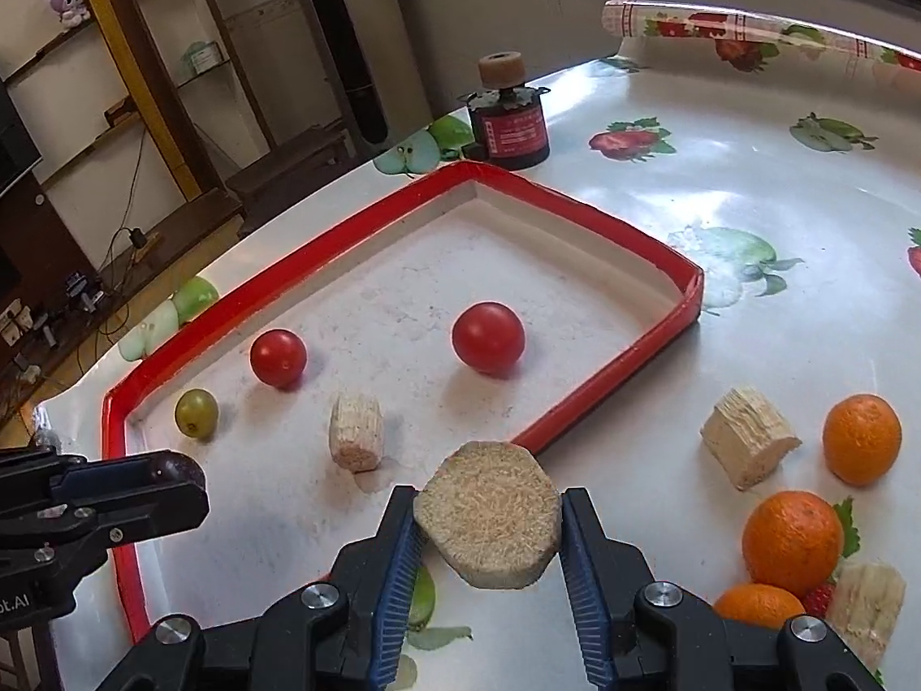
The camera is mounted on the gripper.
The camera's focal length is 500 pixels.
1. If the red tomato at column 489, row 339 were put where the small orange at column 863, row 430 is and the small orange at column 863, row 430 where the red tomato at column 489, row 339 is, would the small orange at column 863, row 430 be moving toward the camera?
no
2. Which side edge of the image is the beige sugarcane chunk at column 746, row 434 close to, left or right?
right
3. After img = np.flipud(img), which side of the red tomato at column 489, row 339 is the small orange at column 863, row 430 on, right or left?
right
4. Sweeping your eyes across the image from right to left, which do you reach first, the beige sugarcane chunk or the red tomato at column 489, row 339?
the beige sugarcane chunk
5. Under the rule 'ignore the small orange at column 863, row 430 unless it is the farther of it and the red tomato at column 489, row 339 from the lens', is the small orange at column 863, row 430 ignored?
yes
